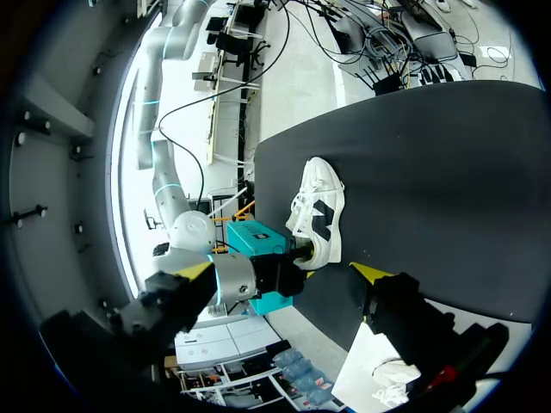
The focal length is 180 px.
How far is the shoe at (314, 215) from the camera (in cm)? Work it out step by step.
Real size ≈ 28.5 cm
Edges: (310, 270), (319, 156)
Size in pixels = √((319 − 310)² + (270 − 156)²) = 114 px
Distance from the camera = focal length × real size / size in pixels = 180 × 28.5 / 114 = 45.0 cm
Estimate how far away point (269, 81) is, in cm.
234.1
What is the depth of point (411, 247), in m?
0.271
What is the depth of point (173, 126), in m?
2.645
